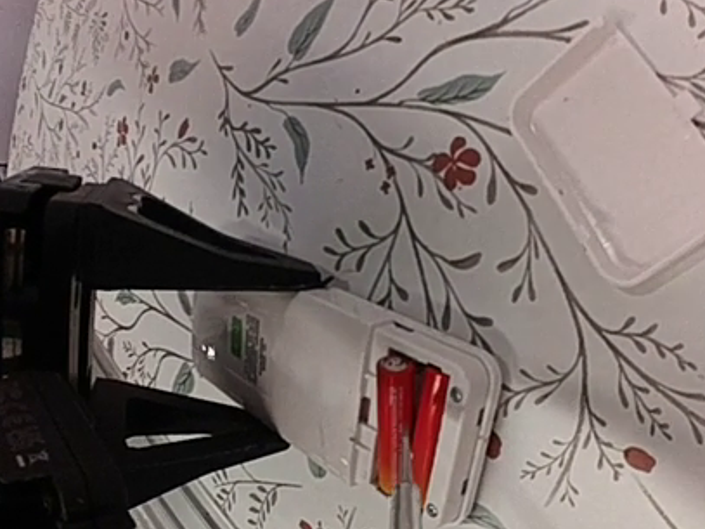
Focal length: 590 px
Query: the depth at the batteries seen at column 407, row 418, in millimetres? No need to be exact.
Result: Approximately 155 millimetres
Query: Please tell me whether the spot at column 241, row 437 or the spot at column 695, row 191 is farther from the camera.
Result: The spot at column 241, row 437
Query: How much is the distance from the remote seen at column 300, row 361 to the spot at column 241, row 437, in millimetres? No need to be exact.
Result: Approximately 36 millimetres
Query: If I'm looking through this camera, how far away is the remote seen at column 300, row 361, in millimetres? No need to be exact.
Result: Approximately 185 millimetres
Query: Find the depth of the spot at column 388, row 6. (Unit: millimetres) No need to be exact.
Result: Approximately 181 millimetres
